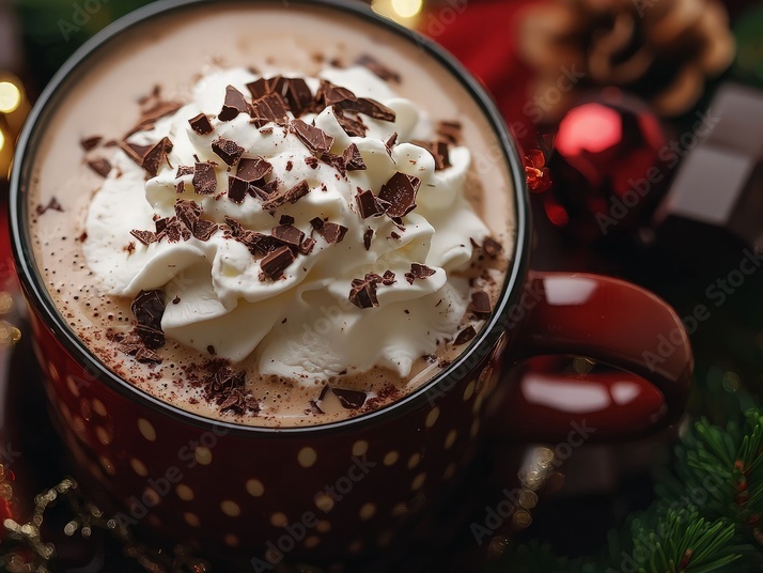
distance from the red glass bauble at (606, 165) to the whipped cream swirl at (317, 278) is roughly 11.3 centimetres
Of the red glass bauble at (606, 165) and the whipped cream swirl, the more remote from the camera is the red glass bauble.
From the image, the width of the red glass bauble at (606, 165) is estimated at 3.3 centimetres.
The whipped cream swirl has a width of 6.5 centimetres.
